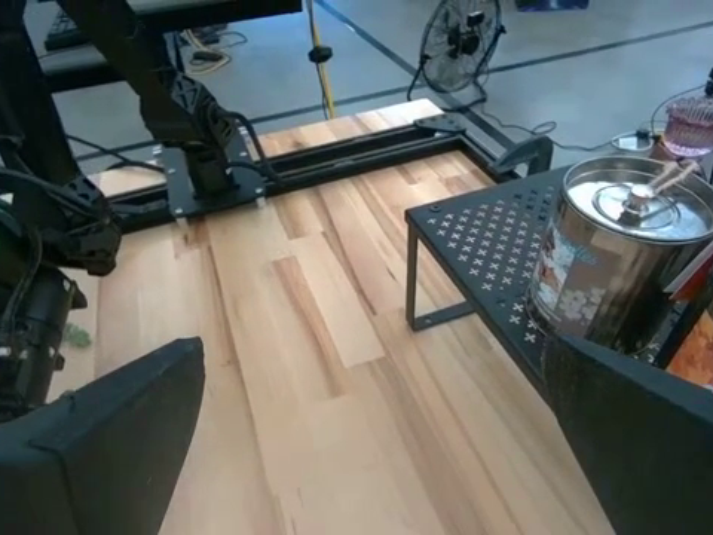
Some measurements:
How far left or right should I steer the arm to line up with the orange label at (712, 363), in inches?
5.9 right

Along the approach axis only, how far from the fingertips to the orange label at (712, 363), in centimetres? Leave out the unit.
8.1

